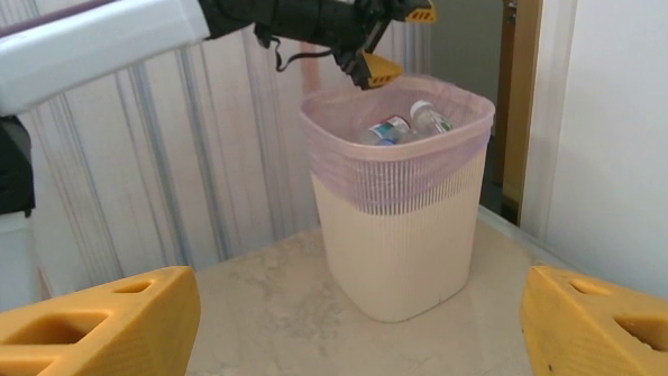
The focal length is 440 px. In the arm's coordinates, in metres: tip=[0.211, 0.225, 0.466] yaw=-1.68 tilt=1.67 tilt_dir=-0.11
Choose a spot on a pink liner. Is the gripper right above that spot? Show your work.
Pink liner: at (395, 162)
Spot straight below the gripper: below the image
Gap right in the image ≈ 0.032 m
Gap up in the image ≈ 0.398 m
Image right, in the arm's axes = (cos(yaw), sin(yaw)) = (cos(-1.68), sin(-1.68)) = (-0.109, -0.994)
Image up, in the arm's axes = (-sin(yaw), cos(yaw)) = (0.994, -0.109)
Move = gap right × image right + gap up × image up = 0.032 × (-0.109, -0.994) + 0.398 × (0.994, -0.109) = (0.392, -0.075) m
Target = tip + move = (0.211, 0.225) + (0.392, -0.075) = (0.603, 0.150) m
Length of the move = √(0.392² + (-0.075)²) = 0.399 m
Lined up (within 0.02 m)? 0.399 ≥ 0.02, so no
